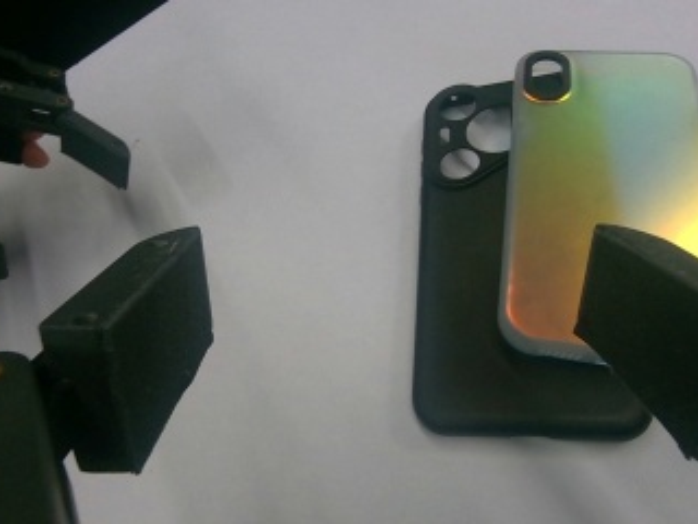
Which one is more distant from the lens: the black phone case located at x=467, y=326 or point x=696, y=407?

The black phone case located at x=467, y=326

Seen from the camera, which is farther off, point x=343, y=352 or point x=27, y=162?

Point x=27, y=162

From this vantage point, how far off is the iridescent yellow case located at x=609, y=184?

18.0 cm

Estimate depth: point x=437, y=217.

20.1 cm

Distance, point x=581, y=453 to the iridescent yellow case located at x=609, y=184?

10.0 cm

